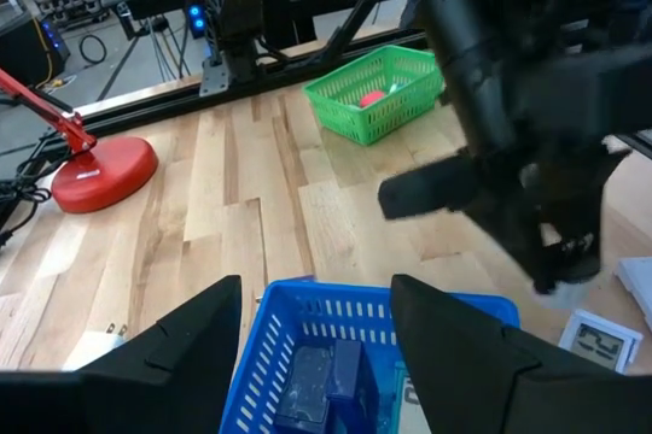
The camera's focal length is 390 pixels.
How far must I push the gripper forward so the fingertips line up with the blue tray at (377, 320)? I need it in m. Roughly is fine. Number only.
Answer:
0.13
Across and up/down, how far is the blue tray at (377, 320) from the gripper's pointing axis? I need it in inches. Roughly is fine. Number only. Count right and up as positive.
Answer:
+2, -4
